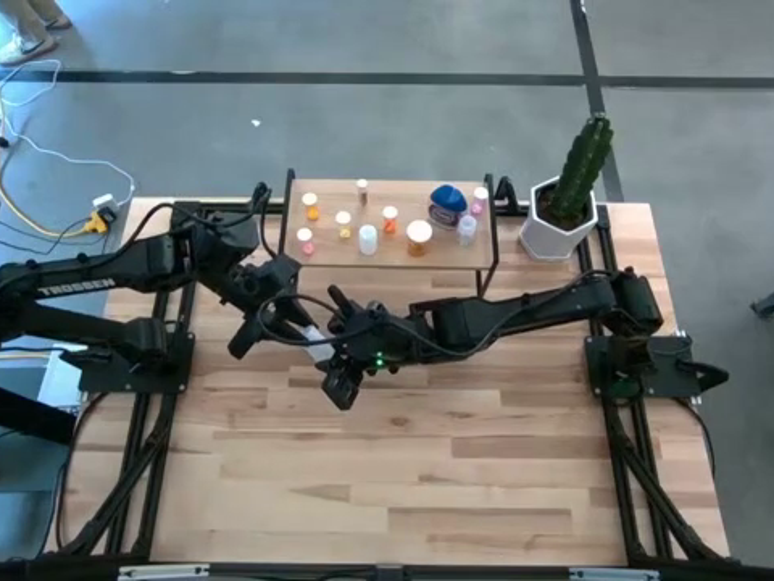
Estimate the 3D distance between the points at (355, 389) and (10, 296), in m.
0.46
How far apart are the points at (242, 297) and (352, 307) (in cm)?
16.2
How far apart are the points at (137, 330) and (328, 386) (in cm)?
40.9
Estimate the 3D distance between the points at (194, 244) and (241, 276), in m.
0.08
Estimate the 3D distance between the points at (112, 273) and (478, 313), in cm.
48.7
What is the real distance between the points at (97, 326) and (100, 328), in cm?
0.6
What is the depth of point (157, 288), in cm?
70.2
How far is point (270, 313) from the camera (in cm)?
75.2
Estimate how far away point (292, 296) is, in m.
0.79
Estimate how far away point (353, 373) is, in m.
0.74
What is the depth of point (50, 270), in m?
0.67
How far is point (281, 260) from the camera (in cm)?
73.6
